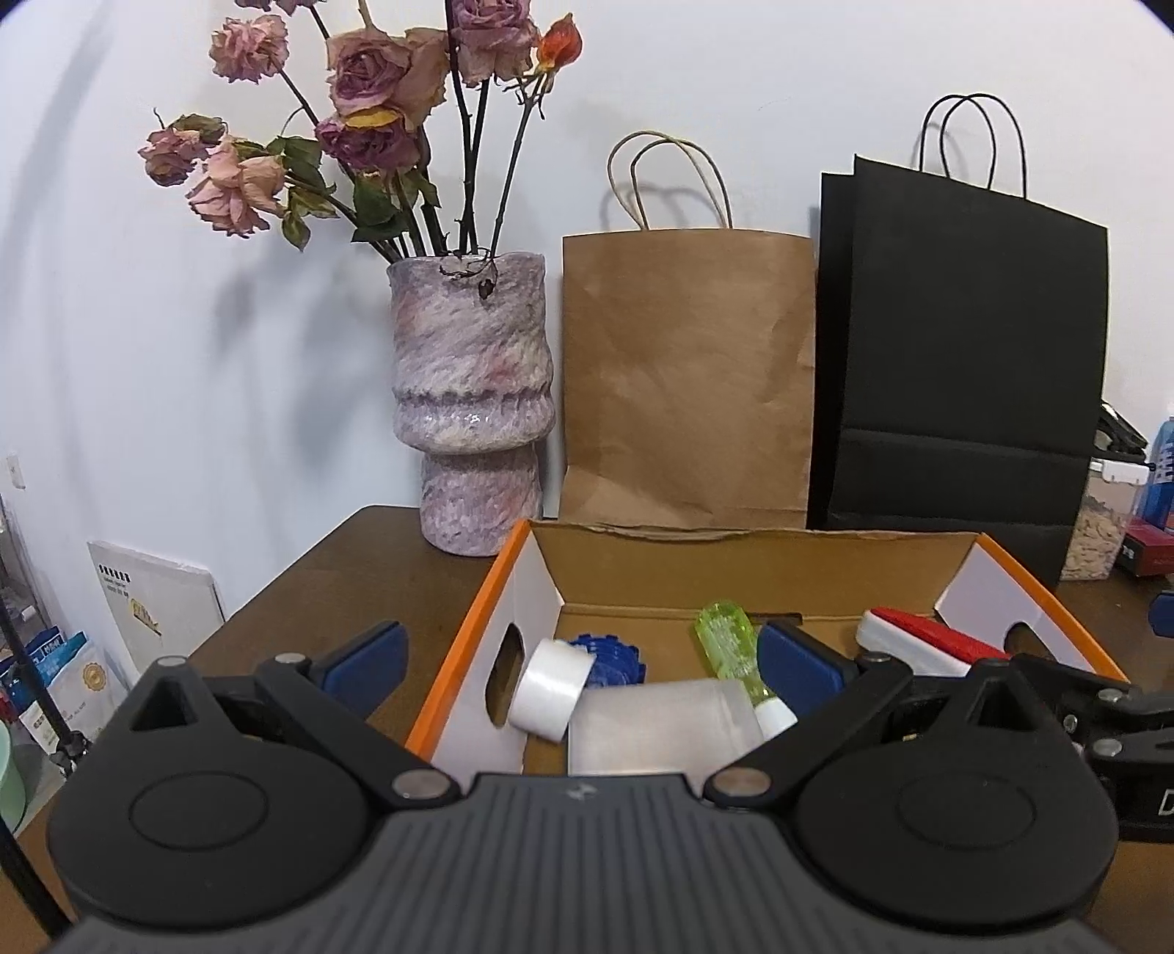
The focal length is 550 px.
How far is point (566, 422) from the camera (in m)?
0.460
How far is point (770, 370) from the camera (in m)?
0.388
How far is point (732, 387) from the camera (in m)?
0.396
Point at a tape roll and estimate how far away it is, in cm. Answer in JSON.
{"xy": [556, 671], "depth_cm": 22.6}
